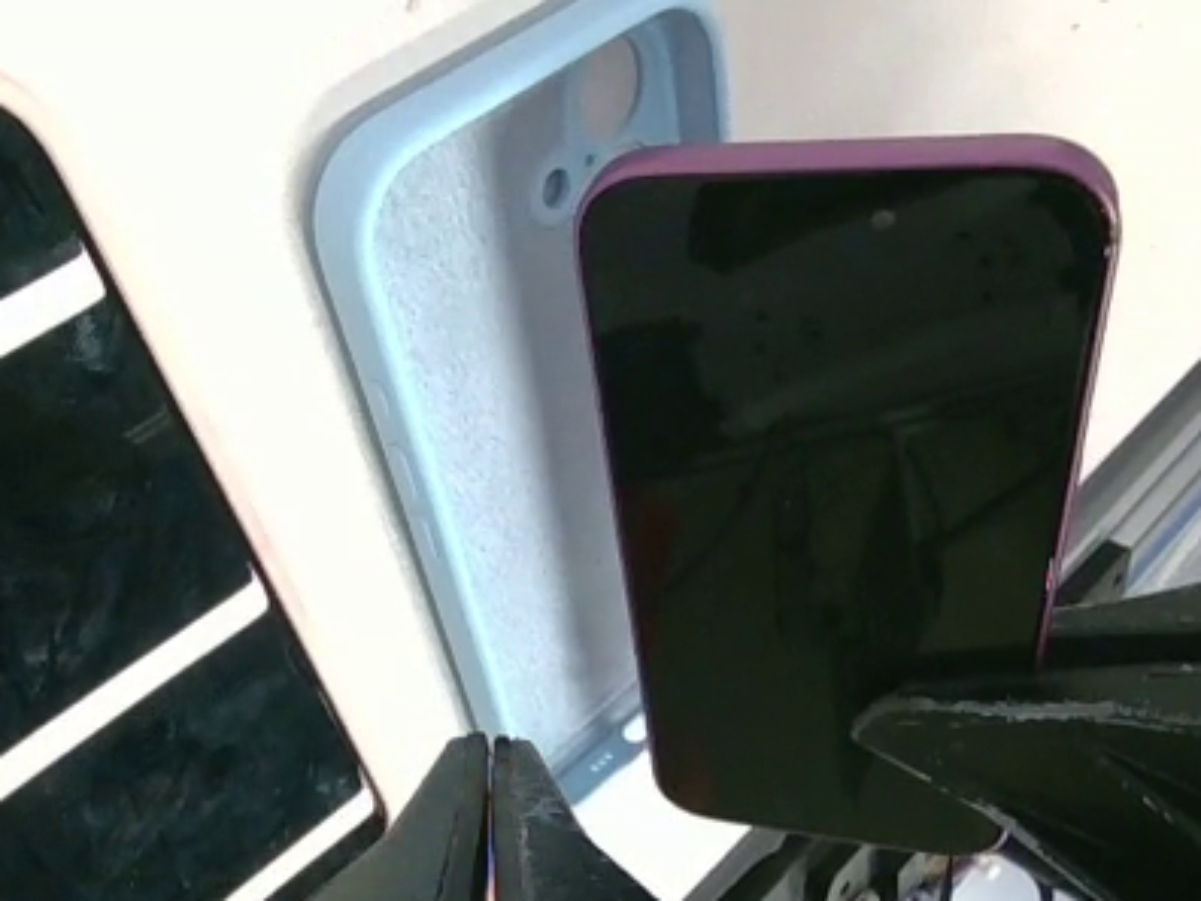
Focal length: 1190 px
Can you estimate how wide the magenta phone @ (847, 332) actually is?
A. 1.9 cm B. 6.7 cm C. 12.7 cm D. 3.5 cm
B
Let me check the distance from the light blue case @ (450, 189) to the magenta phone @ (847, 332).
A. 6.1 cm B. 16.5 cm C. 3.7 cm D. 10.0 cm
A
